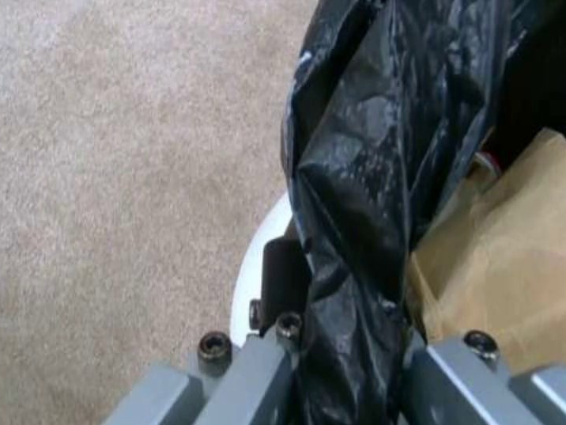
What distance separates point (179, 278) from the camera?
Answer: Relative to the camera, point (179, 278) sits at a depth of 489 millimetres.
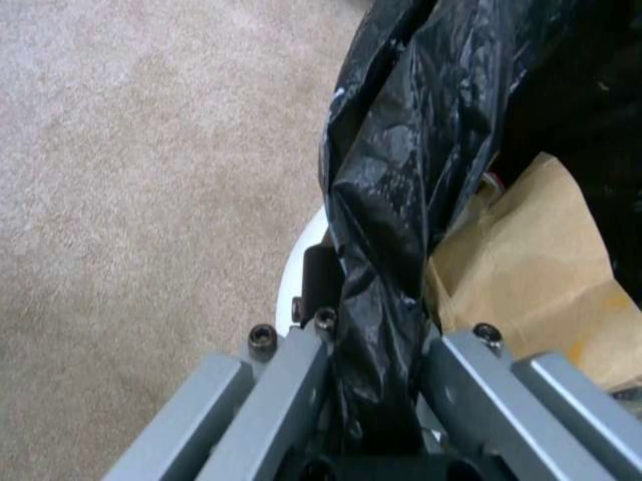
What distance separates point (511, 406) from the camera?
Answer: Relative to the camera, point (511, 406) sits at a depth of 80 millimetres.
